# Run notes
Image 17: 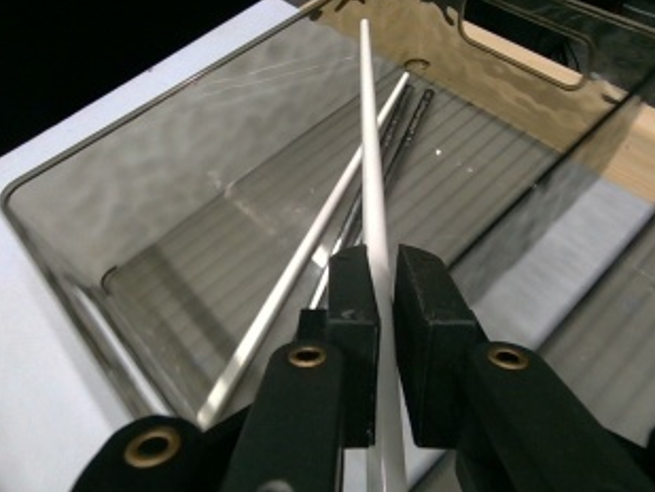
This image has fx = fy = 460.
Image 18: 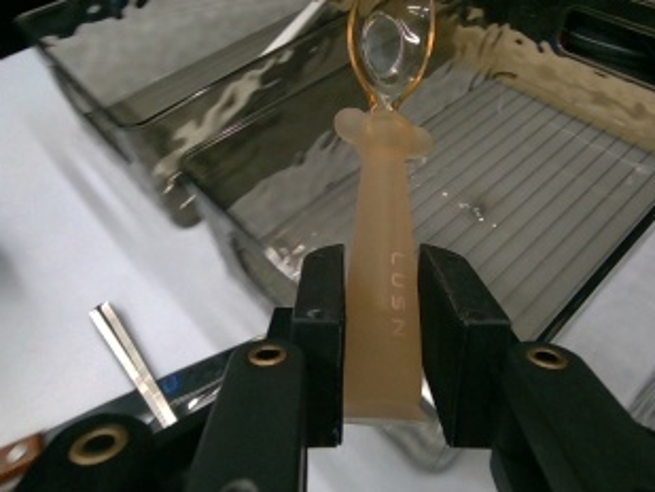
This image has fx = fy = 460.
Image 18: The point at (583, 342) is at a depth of 21.4 cm.
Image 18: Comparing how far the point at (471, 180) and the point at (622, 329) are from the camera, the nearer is the point at (622, 329).
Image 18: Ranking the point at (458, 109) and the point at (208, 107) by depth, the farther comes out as the point at (458, 109).
